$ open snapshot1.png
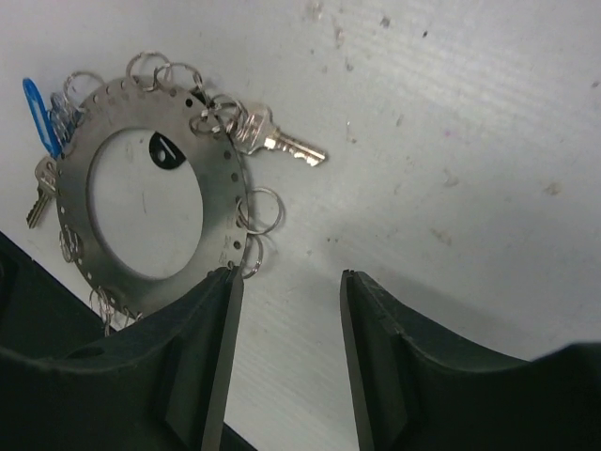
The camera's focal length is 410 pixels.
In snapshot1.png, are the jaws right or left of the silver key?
Right.
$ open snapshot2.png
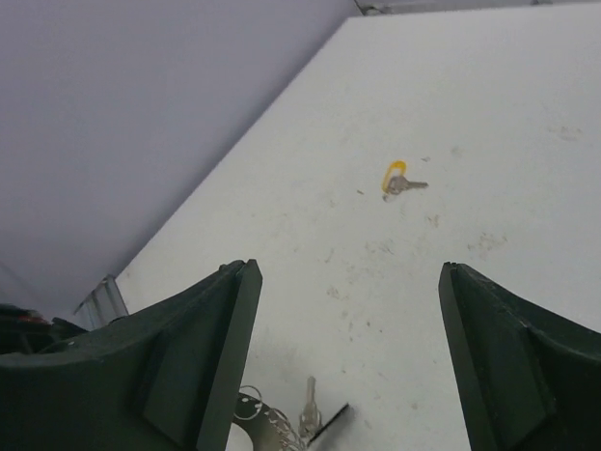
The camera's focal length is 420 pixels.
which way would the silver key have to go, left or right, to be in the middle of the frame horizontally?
Left.
